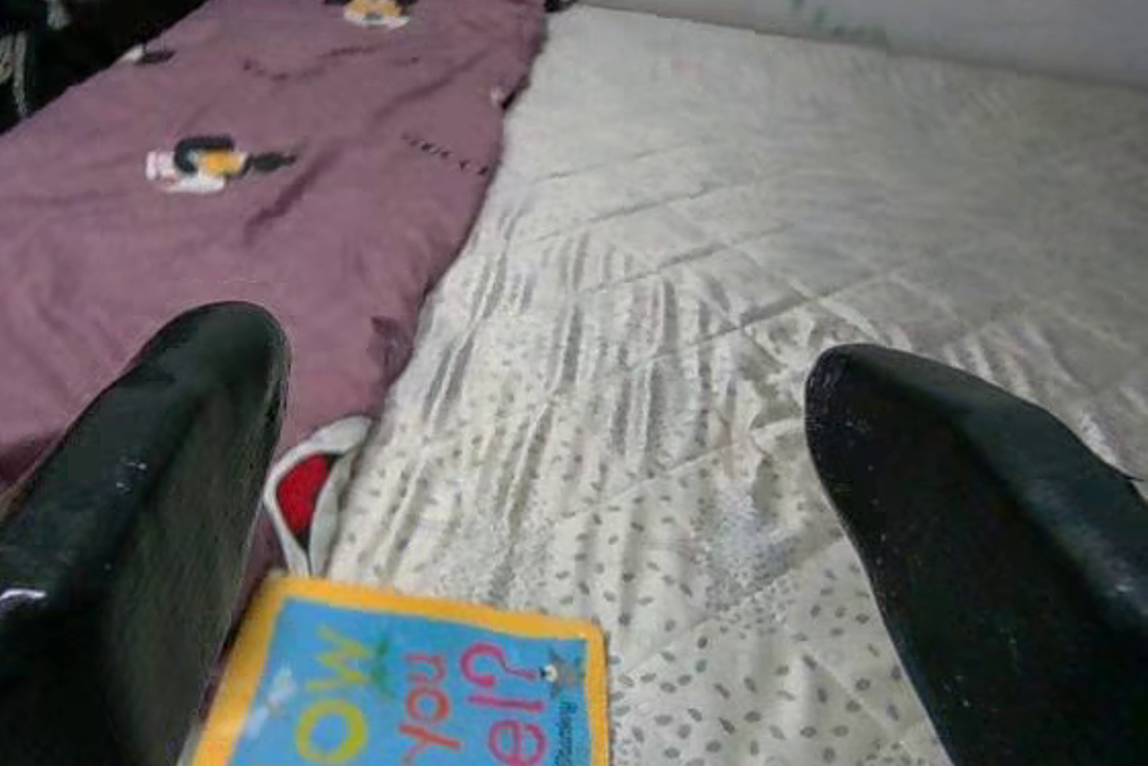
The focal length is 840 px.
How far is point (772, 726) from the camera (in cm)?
41.5
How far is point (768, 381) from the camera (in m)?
0.631
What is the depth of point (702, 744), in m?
0.405
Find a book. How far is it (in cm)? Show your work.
Position in the image: (404, 715)
Edges: (219, 692), (606, 692)
Size in the image = 606 - 219 = 387 px
Physical size: about 18.7 cm
Depth = focal length * physical size / size in the image = 840 * 18.7 / 387 = 40.6 cm
